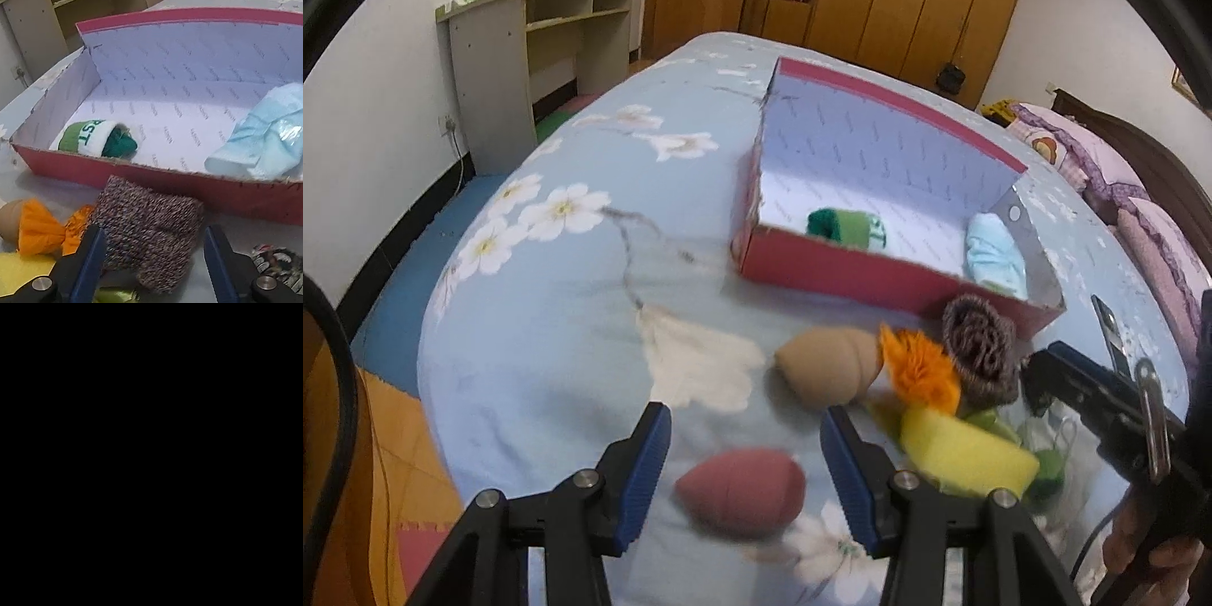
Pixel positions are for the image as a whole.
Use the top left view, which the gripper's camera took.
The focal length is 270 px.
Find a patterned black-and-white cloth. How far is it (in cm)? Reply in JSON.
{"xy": [287, 269], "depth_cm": 11.6}
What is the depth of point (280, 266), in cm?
11.9
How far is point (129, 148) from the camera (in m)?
0.242
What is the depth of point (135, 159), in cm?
24.2
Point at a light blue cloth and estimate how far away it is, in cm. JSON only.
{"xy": [269, 131], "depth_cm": 18.6}
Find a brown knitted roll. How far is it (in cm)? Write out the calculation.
Location: (151, 232)
Edge pixels: (89, 219), (192, 251)
Span in pixels = √((192 − 89)² + (251 − 219)²) = 108 px
Physical span ≈ 6.2 cm
Distance = focal length × physical span ÷ span in pixels = 270 × 6.2 ÷ 108 = 15.5 cm
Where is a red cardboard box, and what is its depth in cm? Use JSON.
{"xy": [168, 179], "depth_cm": 17.3}
